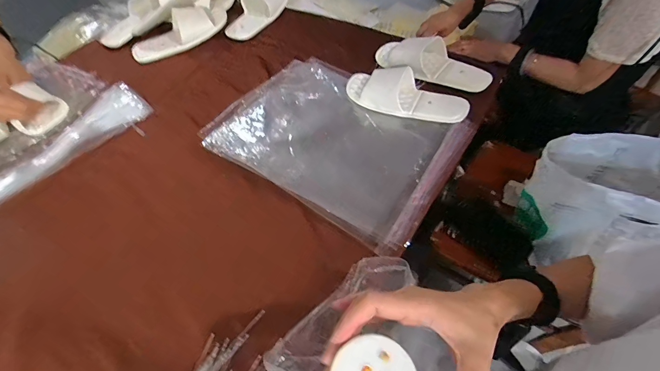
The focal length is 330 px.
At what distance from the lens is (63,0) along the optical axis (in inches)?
56.49

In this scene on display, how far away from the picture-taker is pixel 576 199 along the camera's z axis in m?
0.64

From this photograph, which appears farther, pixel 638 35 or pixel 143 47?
pixel 143 47

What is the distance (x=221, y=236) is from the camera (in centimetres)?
53.5

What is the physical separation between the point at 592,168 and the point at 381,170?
548mm

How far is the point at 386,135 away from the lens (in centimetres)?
58.1

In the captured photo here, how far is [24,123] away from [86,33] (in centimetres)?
88.8

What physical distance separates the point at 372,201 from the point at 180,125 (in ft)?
1.43

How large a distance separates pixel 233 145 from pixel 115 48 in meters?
0.55

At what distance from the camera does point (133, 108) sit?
2.221 ft

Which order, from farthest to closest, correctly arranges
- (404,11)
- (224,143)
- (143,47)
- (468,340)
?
(404,11) > (143,47) > (224,143) > (468,340)

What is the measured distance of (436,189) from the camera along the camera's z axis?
516 mm

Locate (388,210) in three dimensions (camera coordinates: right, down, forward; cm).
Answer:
(8.9, 3.8, 49.8)

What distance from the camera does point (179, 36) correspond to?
829 mm

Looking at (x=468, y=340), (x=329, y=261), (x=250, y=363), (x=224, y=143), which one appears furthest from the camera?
(x=224, y=143)

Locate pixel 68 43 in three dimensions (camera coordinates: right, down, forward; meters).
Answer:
(-1.033, -0.561, 1.300)

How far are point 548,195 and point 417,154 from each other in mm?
349

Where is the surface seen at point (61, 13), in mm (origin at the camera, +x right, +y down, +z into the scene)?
(-1177, -755, 1442)

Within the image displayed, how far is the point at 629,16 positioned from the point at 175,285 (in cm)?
91.6

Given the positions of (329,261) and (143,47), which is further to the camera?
(143,47)

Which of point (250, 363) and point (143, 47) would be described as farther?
point (143, 47)

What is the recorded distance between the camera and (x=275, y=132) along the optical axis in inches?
23.83

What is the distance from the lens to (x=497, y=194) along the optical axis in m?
0.89
